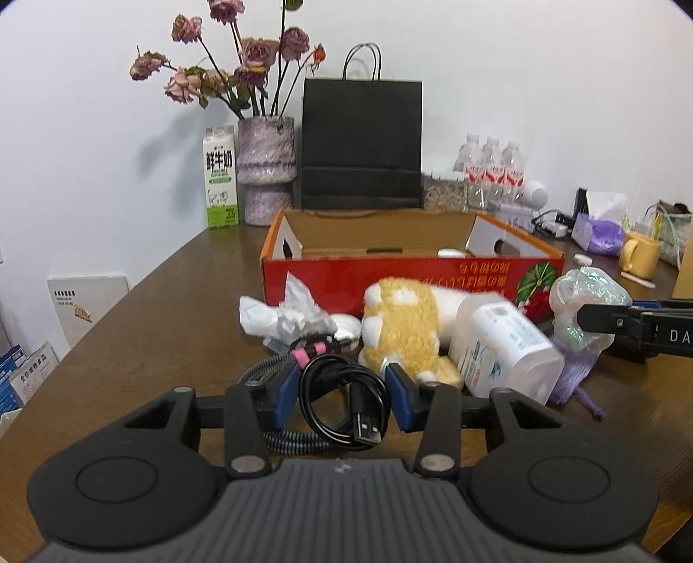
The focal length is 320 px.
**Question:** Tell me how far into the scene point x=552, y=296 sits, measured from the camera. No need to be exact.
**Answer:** about 202mm

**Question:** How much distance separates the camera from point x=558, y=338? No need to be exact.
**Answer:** about 203mm

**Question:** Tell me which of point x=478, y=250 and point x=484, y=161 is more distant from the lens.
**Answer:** point x=484, y=161

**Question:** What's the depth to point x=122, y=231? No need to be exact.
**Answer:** about 786mm

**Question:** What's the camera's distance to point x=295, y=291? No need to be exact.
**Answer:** about 259mm

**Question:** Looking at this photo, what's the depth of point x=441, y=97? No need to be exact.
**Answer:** about 679mm

